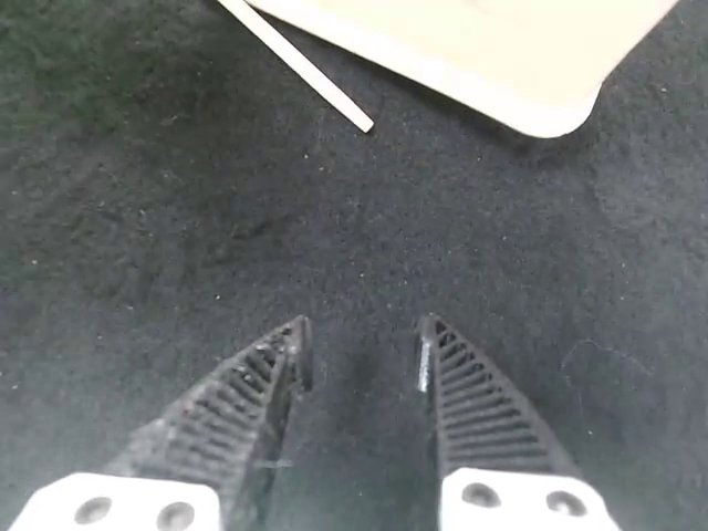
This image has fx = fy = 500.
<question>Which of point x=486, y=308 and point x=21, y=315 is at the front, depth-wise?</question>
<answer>point x=21, y=315</answer>
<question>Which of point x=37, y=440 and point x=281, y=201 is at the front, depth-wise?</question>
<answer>point x=37, y=440</answer>
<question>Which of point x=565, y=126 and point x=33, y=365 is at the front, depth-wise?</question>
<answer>point x=33, y=365</answer>
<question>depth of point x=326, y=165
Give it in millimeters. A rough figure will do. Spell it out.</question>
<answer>one hundred sixty-eight millimetres</answer>
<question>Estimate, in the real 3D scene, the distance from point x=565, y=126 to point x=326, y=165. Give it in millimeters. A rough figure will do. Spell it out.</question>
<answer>seventy-seven millimetres</answer>
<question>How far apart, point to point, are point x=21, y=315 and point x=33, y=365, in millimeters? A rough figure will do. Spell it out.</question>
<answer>fourteen millimetres</answer>
